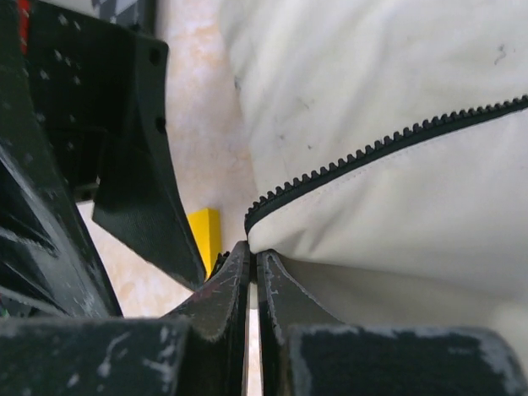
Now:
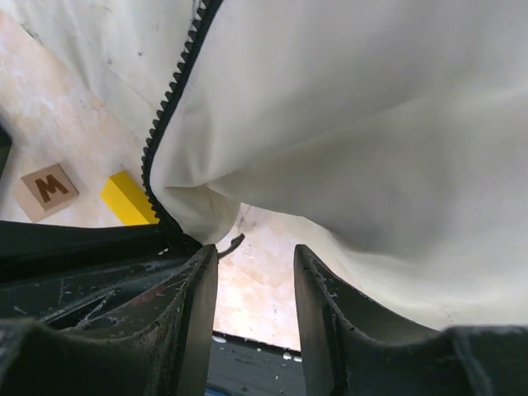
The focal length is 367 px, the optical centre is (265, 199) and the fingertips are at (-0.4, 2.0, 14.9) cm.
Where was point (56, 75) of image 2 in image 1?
[227, 118]
